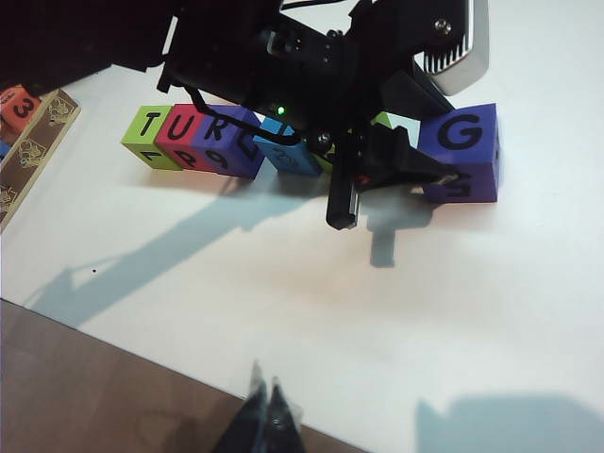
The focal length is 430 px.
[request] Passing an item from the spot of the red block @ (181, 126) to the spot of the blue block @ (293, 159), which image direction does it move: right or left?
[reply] right
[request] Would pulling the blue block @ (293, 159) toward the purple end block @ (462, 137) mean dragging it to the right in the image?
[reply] yes
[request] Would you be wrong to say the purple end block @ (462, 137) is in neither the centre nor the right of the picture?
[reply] yes
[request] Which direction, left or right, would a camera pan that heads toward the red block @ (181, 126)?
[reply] left
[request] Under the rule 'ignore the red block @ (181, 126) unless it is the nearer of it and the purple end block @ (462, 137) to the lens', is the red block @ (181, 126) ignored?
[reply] yes
